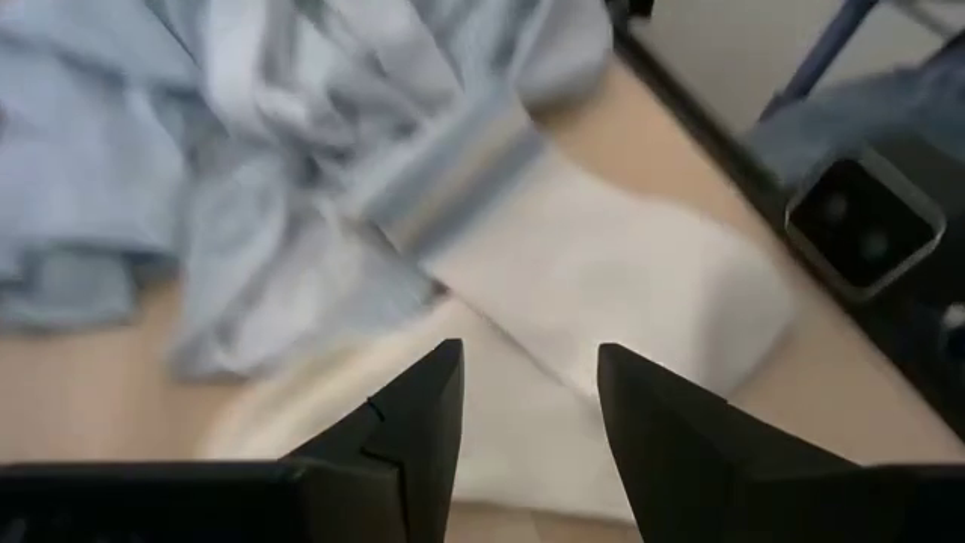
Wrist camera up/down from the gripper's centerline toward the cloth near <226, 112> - Up.
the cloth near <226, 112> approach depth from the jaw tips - 15.1cm.
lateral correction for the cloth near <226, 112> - Left.
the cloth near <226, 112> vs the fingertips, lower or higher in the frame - Higher.
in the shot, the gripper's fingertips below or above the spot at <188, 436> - Above.
